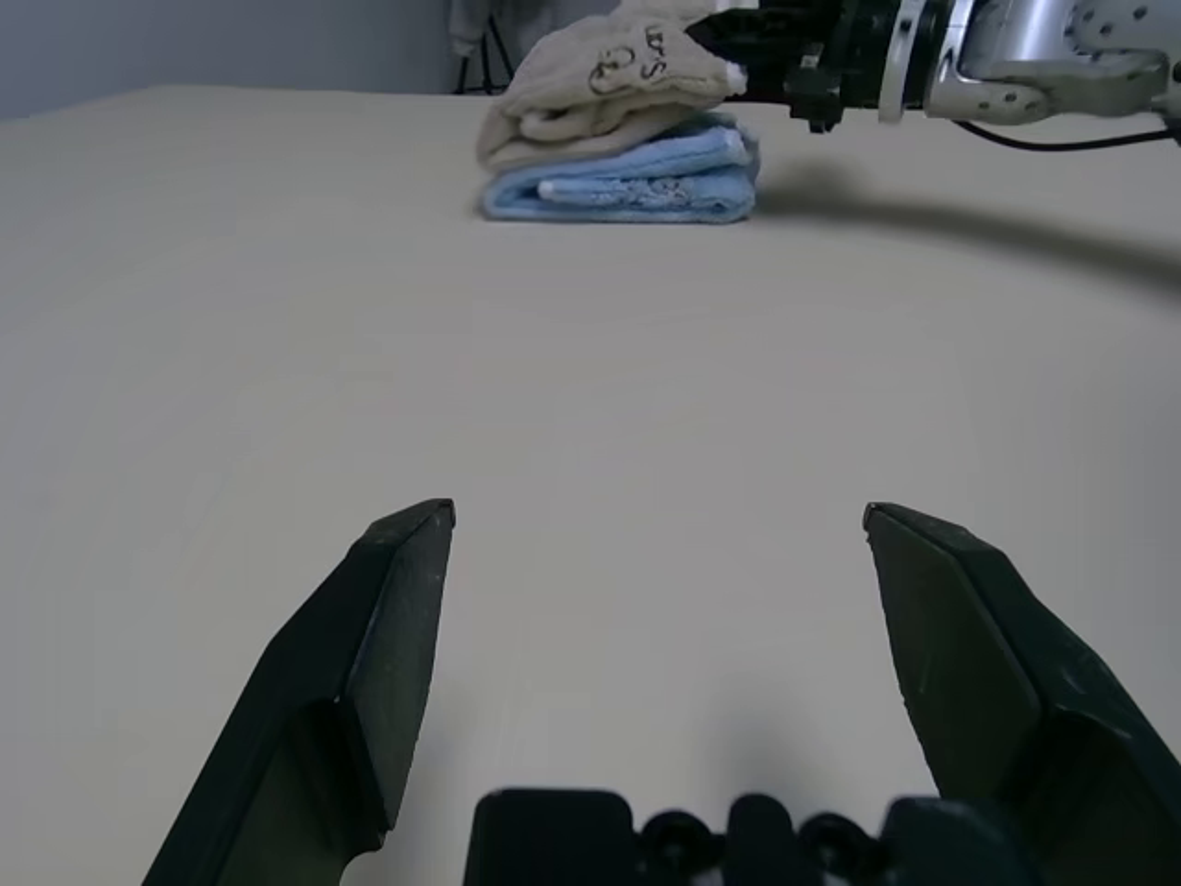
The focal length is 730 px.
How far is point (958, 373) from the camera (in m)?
0.333
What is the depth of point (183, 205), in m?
0.574
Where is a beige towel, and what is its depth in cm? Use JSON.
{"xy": [617, 78], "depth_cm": 42.9}
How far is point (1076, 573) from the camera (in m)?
0.234
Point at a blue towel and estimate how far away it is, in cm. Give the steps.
Pixel: (694, 174)
Edges: (521, 168), (757, 168)
Span in pixels = 757 − 521 = 236 px
Physical span ≈ 15.5 cm
Depth = focal length × physical span / span in pixels = 730 × 15.5 / 236 = 47.9 cm
